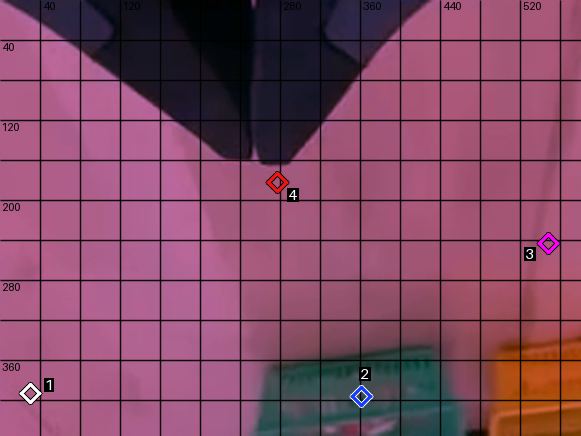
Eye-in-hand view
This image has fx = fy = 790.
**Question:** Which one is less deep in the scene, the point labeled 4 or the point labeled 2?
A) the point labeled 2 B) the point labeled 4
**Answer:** B)

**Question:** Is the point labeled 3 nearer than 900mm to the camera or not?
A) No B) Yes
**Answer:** B)

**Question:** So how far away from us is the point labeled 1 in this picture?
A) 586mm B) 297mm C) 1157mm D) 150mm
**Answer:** A)

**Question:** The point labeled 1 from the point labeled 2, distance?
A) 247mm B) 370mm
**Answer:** A)

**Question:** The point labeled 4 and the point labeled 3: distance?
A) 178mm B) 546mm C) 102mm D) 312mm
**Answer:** A)

